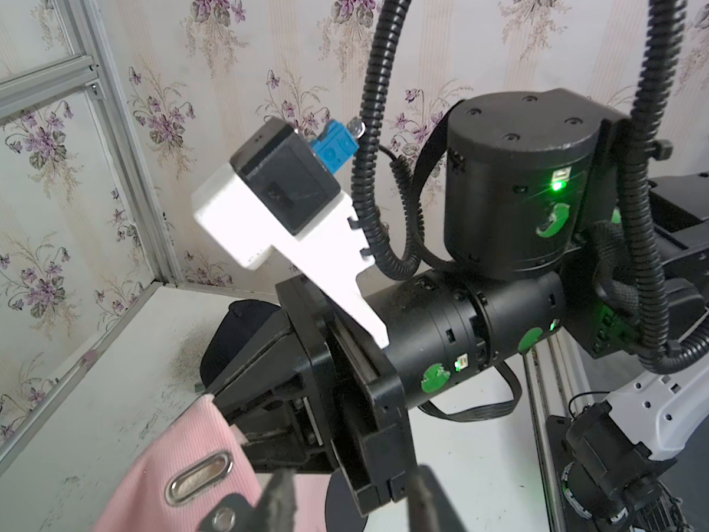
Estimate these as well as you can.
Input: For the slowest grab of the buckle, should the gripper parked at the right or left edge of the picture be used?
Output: Right
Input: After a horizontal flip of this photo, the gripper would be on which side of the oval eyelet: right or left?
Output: Left
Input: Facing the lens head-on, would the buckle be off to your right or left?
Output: Right
